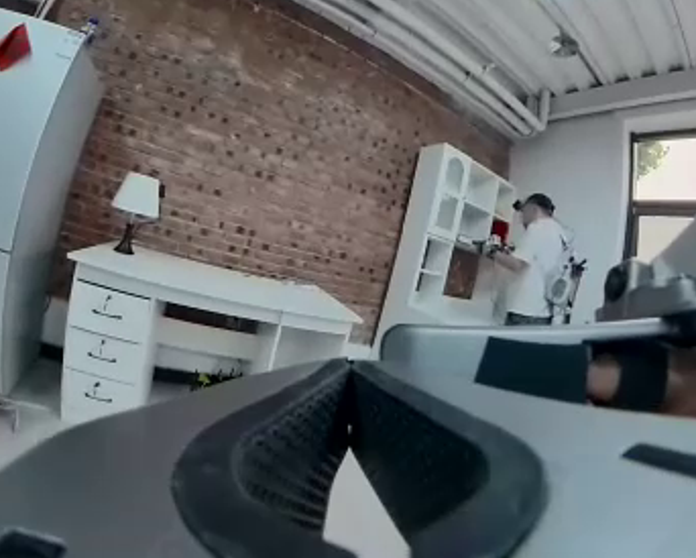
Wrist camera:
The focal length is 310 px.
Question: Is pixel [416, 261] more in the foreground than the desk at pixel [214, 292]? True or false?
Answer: false

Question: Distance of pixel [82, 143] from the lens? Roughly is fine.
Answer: 1.2 m

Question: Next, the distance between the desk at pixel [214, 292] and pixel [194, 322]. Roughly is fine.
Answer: 0.7 m

